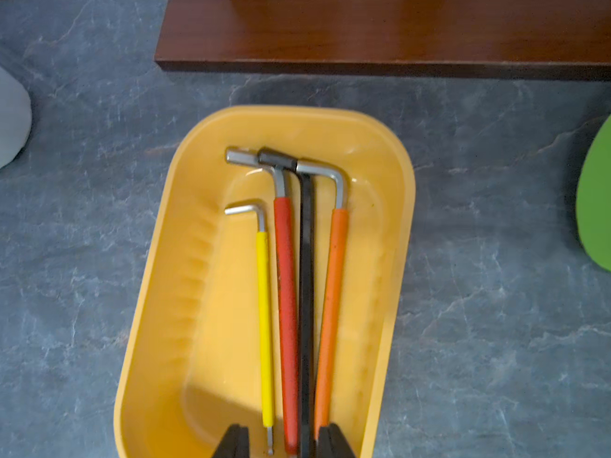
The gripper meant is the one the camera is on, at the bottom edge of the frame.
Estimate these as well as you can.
How far does the hand need to go straight ahead to be even with the yellow storage box near (149, 333)? [centimetres] Reply in plain English.
Answer: Along the gripper's pointing direction, the yellow storage box near (149, 333) lies ahead of the fingertips by 11.7 cm.
Does the end effector need a leftward or rightward shift to align with the yellow storage box near (149, 333)? Reply in plain English.
Answer: From the hand's current position, the yellow storage box near (149, 333) is to the left.
